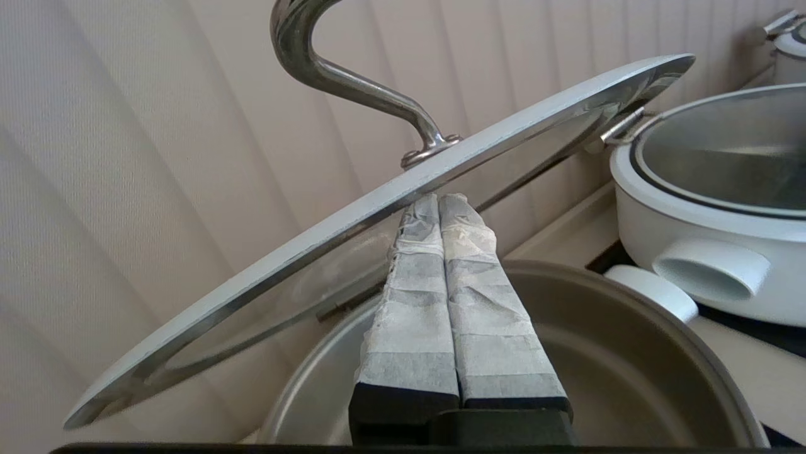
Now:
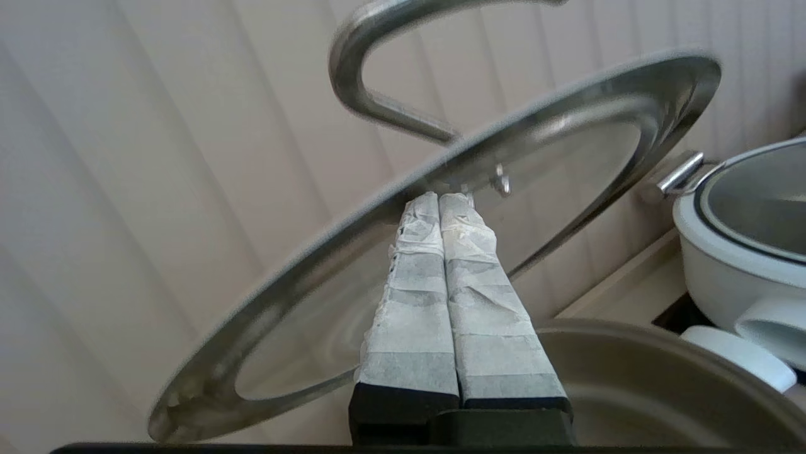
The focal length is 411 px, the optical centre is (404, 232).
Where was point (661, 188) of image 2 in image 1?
[602, 138]
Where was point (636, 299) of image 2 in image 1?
[573, 245]
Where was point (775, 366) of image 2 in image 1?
[681, 299]
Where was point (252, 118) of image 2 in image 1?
[169, 46]
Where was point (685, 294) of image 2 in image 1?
[617, 238]
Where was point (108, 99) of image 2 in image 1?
out of view
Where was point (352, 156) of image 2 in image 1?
[284, 93]
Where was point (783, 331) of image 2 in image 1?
[694, 269]
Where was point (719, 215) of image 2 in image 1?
[651, 164]
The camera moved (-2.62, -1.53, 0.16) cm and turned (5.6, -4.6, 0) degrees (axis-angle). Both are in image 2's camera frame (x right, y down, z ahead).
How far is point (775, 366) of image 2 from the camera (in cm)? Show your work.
Match in image 1: (681, 299)
Lens distortion: small
With the camera's turn undone = (681, 299) rotated by (-5.6, 4.6, 0) degrees = (739, 347)
Parallax in x = 739 - 775 = -36 px
Pixels from centre = 739 - 404 = 335 px
Depth = (focal length × move right - pixels from centre × move ahead) / parallax = (411 × (-2.62) - 335 × 0.16) / (-36) = (-1076.82 - 53.6) / (-36) = -1130.42 / (-36) = 31.4 cm
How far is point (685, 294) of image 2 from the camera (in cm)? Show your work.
Match in image 1: (617, 238)
Lens distortion: small
With the camera's turn undone = (617, 238) rotated by (-5.6, 4.6, 0) degrees = (662, 280)
Parallax in x = 662 - 685 = -23 px
Pixels from centre = 662 - 404 = 258 px
Depth = (focal length × move right - pixels from centre × move ahead) / parallax = (411 × (-2.62) - 258 × 0.16) / (-23) = (-1076.82 - 41.28) / (-23) = -1118.1 / (-23) = 48.6 cm
